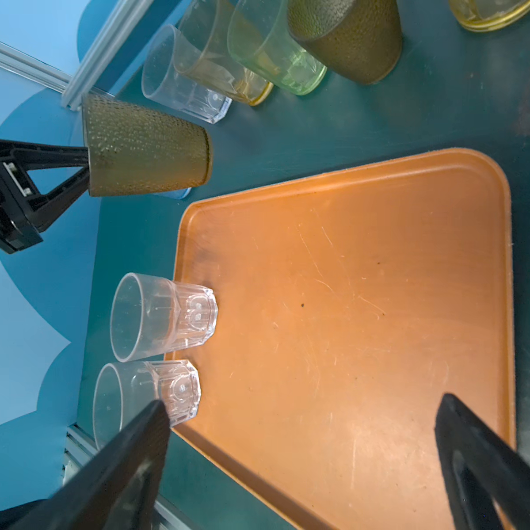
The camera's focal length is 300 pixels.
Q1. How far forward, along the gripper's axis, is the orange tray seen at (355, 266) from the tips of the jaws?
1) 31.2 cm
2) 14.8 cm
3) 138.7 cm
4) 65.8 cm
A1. 2

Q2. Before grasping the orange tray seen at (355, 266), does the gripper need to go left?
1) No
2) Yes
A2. 1

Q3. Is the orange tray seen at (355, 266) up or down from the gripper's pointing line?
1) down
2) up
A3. 1

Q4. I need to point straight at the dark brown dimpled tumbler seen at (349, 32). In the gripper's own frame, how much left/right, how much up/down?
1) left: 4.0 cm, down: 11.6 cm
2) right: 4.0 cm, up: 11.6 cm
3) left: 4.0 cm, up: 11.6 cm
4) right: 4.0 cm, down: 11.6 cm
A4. 2

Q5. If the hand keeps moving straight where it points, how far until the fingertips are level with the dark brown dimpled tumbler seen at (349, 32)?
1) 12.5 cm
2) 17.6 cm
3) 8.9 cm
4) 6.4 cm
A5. 2

